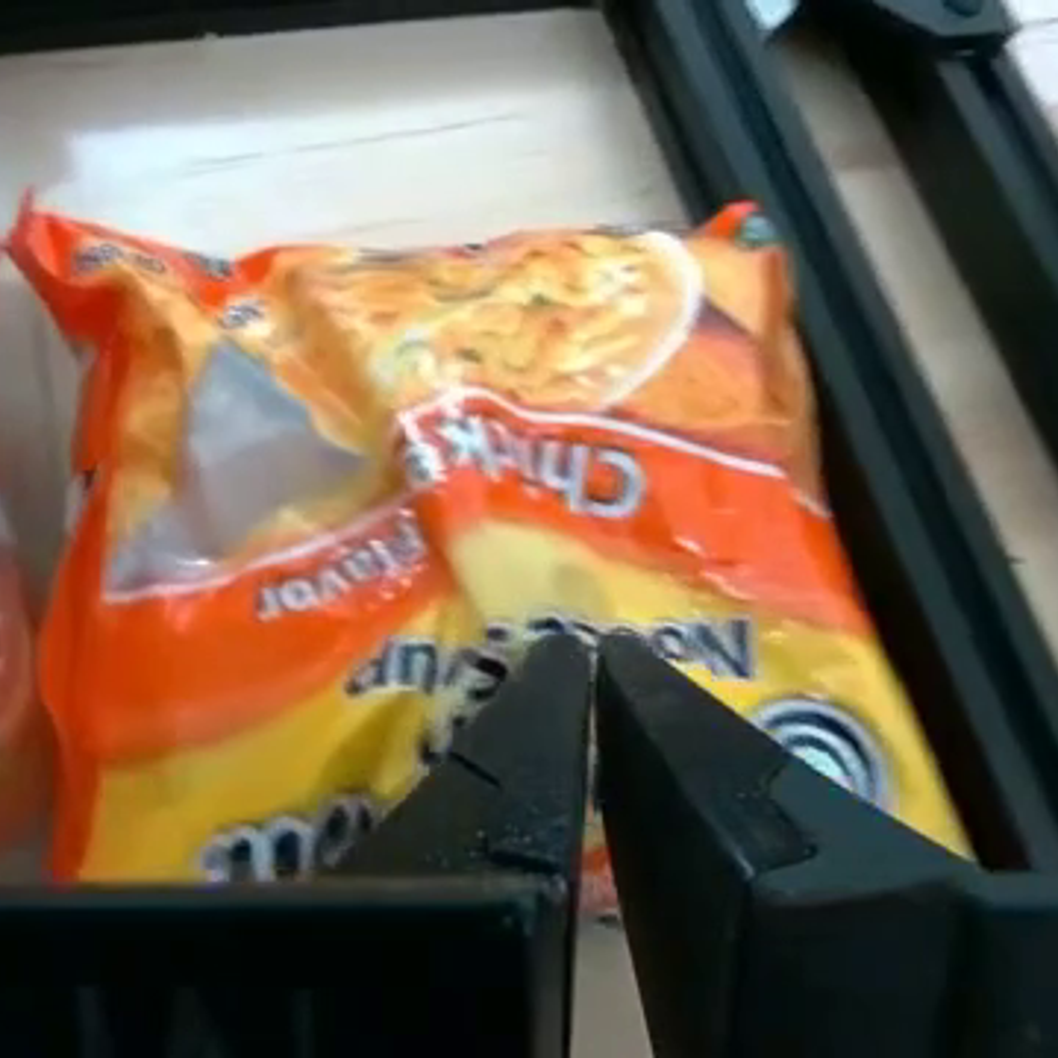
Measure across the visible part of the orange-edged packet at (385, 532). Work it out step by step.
Physical span ≈ 11.2 cm
Edge pixels: (68, 545), (829, 515)
Span in the image = √((829 − 68)² + (545 − 515)²) = 762 px
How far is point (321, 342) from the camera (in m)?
0.14
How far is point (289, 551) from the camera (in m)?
0.12
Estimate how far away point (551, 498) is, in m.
0.13
